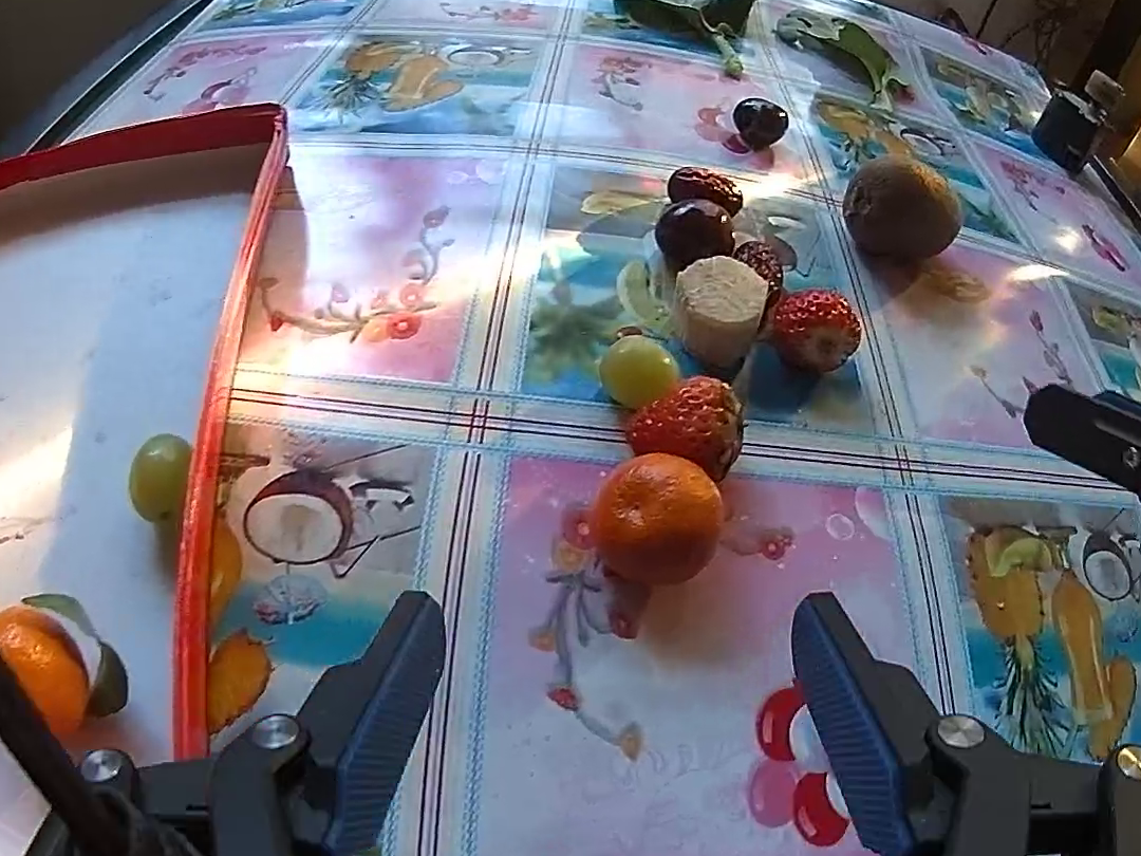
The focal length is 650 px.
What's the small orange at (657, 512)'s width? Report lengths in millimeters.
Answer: About 32 mm
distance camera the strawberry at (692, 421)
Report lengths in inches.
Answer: About 6.7 in
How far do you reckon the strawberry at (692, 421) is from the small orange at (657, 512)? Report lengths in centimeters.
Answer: About 2.9 cm
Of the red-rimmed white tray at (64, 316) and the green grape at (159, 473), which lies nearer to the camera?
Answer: The green grape
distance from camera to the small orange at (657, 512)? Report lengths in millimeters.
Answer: About 154 mm
